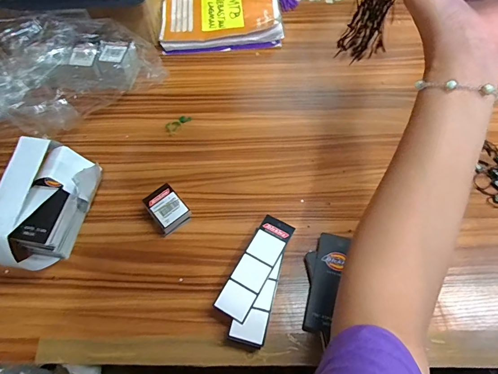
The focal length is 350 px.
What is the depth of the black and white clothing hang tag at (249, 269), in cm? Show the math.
Edge pixels: (282, 221), (227, 315)
Actual span: about 11.9 cm
Span in the image = sqrt((282 - 227)^2 + (315 - 221)^2) = 109 px
Depth = focal length * actual span / span in the image = 350 * 11.9 / 109 = 38.2 cm
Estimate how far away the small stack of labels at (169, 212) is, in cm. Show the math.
Edge pixels: (154, 191), (179, 226)
Actual span: about 5.3 cm
Span in the image = sqrt((179 - 154)^2 + (226 - 191)^2) = 43 px
Depth = focal length * actual span / span in the image = 350 * 5.3 / 43 = 43.1 cm
